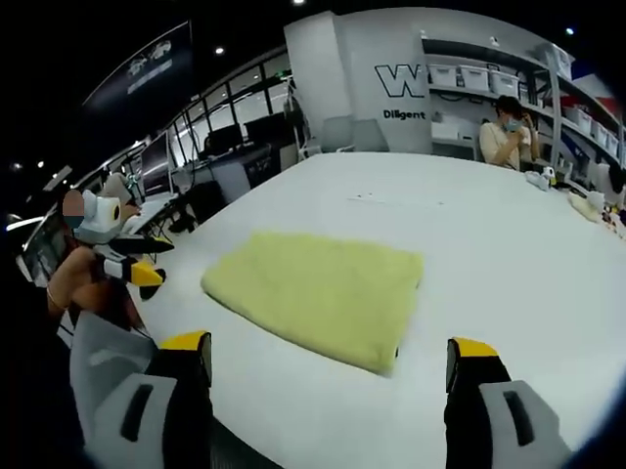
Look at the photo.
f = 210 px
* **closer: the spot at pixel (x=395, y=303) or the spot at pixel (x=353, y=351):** the spot at pixel (x=353, y=351)
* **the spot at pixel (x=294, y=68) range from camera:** 1899 millimetres
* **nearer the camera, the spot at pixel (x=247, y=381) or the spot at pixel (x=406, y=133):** the spot at pixel (x=247, y=381)
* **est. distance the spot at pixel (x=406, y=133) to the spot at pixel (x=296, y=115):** 1399 millimetres
